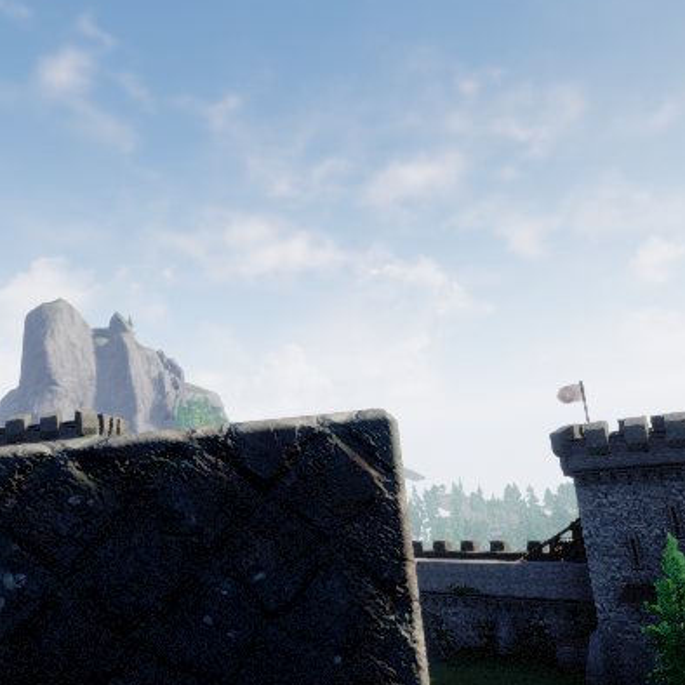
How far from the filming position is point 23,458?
157 centimetres

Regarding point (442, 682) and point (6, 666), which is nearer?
point (6, 666)

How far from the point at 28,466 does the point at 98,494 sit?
0.20 metres

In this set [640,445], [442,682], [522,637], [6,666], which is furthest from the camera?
[522,637]

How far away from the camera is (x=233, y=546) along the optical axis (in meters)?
1.58

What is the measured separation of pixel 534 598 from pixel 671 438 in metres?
17.6

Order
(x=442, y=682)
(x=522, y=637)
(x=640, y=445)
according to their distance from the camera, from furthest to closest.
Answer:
1. (x=522, y=637)
2. (x=442, y=682)
3. (x=640, y=445)

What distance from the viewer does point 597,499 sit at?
38.6 m

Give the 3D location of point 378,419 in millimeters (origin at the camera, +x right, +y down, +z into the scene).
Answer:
(112, 246, 1707)

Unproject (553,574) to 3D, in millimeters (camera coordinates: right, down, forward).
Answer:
(16656, 18460, 42852)

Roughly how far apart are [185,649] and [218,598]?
0.49ft

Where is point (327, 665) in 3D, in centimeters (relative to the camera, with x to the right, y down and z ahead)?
(-4, 91, 154)

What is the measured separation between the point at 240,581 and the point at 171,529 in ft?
0.80

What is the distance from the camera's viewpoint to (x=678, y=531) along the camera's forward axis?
1388 inches

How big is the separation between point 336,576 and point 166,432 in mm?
653

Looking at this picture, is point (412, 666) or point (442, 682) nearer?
point (412, 666)

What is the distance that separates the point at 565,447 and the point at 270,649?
4198cm

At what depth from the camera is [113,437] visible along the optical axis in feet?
5.39

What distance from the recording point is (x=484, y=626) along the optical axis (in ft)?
152

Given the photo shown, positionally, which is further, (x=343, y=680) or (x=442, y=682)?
(x=442, y=682)

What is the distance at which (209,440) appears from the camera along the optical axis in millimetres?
1634

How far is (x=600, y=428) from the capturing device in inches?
1497

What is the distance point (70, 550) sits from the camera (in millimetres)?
1533
